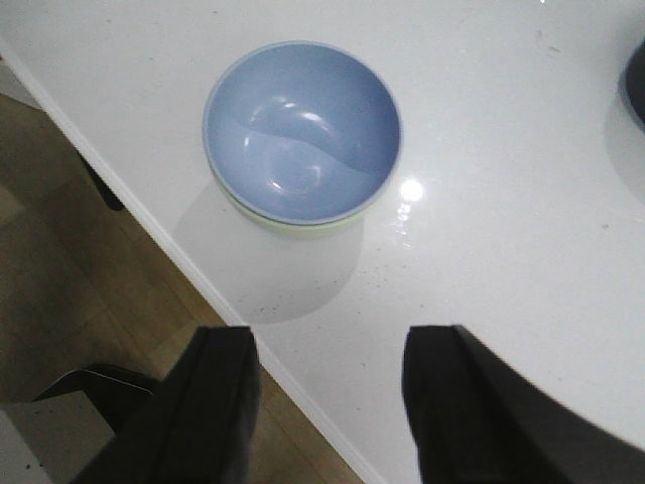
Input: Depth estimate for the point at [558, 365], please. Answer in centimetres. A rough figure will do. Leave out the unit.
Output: 35
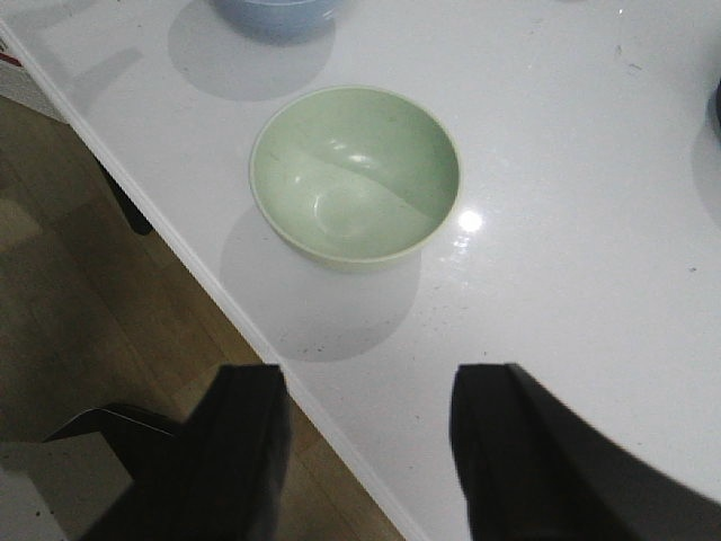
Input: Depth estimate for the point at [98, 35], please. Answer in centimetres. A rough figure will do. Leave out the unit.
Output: 46
